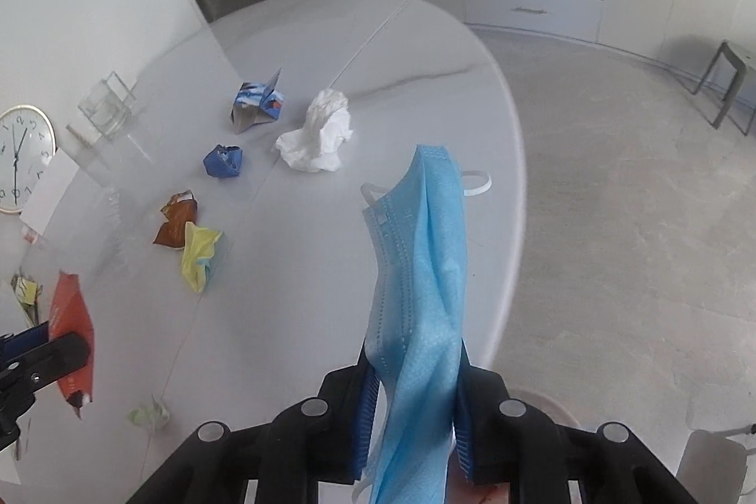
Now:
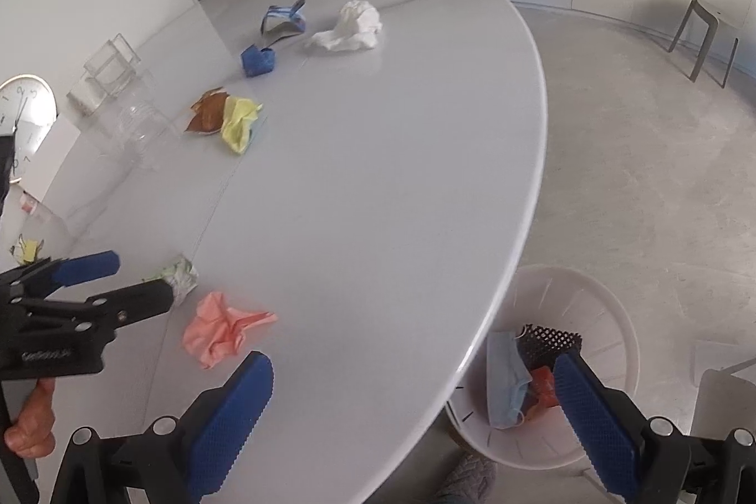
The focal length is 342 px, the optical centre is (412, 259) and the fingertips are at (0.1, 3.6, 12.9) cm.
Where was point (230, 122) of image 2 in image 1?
[189, 254]
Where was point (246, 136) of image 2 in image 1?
[203, 276]
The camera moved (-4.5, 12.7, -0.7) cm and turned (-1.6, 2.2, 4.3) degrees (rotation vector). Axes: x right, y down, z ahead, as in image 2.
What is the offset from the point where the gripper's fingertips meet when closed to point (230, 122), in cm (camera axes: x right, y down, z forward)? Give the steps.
Same point in image 1: (189, 254)
Lens distortion: too large to triangulate
Depth by eye ≈ 25.7 cm
Right of the camera ≈ -16.2 cm
Down from the camera ≈ -12.3 cm
From the fingertips = (right, down, depth) − fingertips = (-16.2, -12.3, 25.7) − (0.1, 3.6, 12.9) = (-16.3, -15.9, 12.8) cm
If I closed now, would that point be between the fingertips? no
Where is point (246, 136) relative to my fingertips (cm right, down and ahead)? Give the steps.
Same point in image 1: (203, 276)
Lens distortion: too large to triangulate
Depth by eye ≈ 25.3 cm
Right of the camera ≈ -14.1 cm
Down from the camera ≈ -10.5 cm
From the fingertips = (right, down, depth) − fingertips = (-14.1, -10.5, 25.3) − (0.1, 3.6, 12.9) = (-14.2, -14.1, 12.4) cm
If I closed now, would that point be between the fingertips? no
